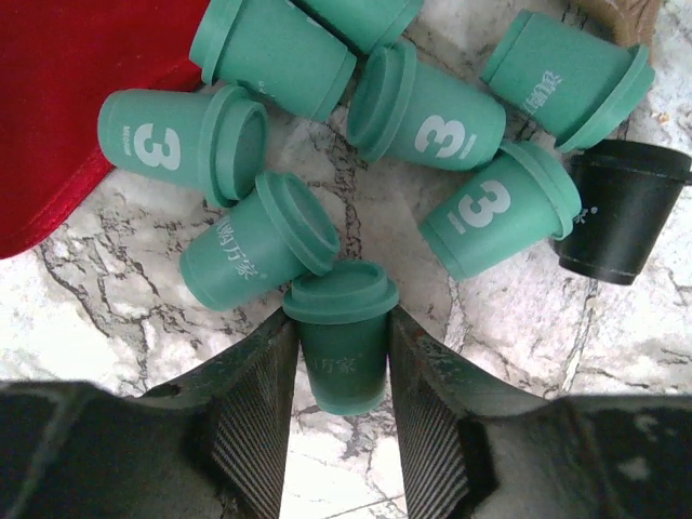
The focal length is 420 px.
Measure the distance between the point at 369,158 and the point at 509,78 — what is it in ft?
0.166

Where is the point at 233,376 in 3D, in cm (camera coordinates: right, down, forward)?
(-2.2, 2.3, 8.4)

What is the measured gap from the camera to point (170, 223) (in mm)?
146

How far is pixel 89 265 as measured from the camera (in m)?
0.146

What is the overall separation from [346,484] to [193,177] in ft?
0.405

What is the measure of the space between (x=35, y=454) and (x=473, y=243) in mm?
117

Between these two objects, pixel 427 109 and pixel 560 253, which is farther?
pixel 560 253

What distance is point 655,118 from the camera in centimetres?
15.6

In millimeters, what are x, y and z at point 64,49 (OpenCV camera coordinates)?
(-92, -69, 137)

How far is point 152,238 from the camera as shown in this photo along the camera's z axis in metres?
0.147

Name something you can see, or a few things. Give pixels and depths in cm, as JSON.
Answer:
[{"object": "red cloth", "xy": [65, 96], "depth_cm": 13.9}, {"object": "lone black capsule", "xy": [623, 207], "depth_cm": 12.8}, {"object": "loose coffee capsules", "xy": [433, 114], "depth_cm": 12.0}]

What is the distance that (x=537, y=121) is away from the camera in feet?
0.448

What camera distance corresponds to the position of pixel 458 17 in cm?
14.7

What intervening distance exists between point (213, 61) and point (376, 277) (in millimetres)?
76

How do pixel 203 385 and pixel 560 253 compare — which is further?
pixel 560 253

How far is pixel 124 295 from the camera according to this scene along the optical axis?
148mm

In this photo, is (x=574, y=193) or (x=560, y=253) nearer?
(x=574, y=193)

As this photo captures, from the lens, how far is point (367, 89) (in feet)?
0.423
